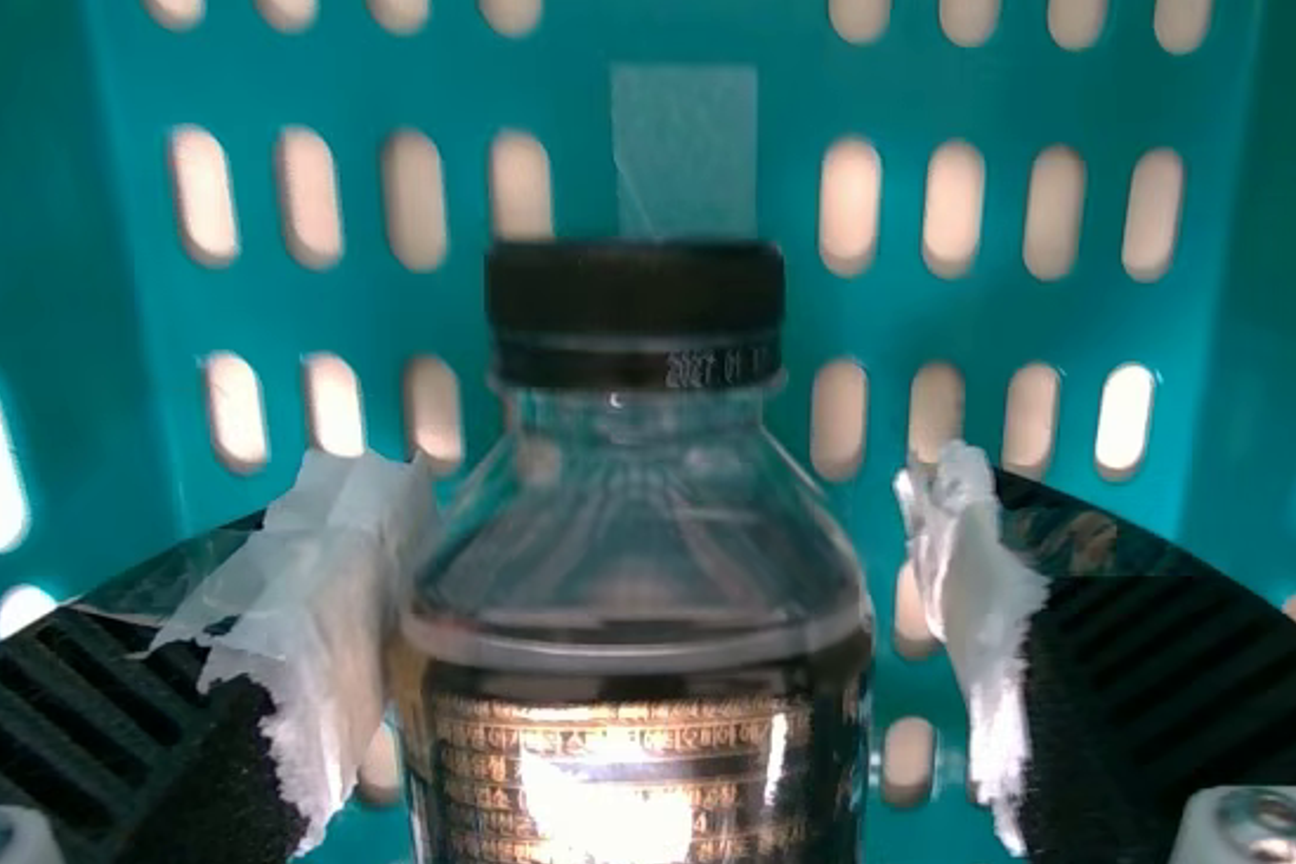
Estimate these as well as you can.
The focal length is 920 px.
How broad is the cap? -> The cap: about 0.018 m.
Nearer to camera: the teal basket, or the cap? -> The cap, I think.
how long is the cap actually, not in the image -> Maybe 0.038 m.
